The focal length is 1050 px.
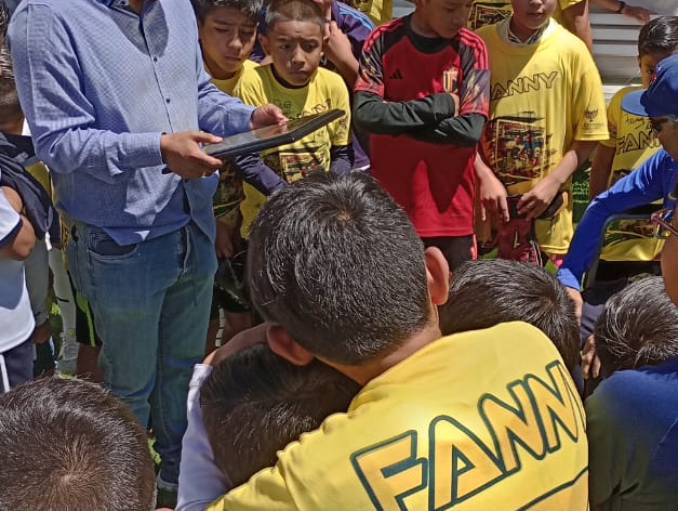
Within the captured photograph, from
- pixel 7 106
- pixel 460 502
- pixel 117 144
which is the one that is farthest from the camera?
pixel 7 106

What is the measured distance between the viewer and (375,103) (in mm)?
4219

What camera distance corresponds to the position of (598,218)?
3.23 meters

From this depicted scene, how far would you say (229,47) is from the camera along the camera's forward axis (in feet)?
14.7

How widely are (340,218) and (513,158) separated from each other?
3110mm

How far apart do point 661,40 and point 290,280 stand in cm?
346

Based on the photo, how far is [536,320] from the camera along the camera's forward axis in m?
1.94

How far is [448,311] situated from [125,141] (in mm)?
1610

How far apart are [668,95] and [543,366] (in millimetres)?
1960

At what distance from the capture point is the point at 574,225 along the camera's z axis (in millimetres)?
5757

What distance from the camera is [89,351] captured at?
451 centimetres

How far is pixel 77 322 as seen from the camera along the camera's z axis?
4325 mm

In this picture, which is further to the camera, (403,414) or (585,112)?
(585,112)

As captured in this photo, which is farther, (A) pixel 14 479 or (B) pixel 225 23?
(B) pixel 225 23

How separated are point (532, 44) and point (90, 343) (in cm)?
219

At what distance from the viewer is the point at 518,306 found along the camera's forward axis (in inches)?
76.6

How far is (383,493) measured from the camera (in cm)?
133

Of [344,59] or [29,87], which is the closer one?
[29,87]

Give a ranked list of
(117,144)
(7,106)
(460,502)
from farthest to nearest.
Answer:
(7,106) > (117,144) > (460,502)

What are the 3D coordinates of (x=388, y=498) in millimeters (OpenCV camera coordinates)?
(63, 310, 1332)

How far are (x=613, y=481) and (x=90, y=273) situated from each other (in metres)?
2.31

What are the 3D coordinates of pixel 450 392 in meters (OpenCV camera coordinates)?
(0.15, 0.19, 1.42)

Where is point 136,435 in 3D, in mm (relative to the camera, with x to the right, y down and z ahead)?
(-290, 262, 1561)
